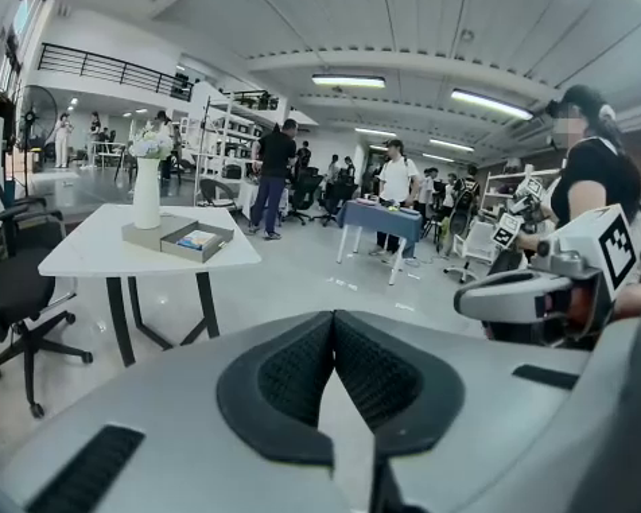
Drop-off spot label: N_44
> Give me the depth of pixel 302,263. Round it.
about 239cm
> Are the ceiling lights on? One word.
Yes
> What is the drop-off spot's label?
N_44
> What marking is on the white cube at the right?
black-and-white square code
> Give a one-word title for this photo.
Workshop
> Find the distance between the container at 197,240 and the camera. Round it.
about 67cm
> What's the distance to pixel 221,214 from the camera position? Round it.
about 105cm
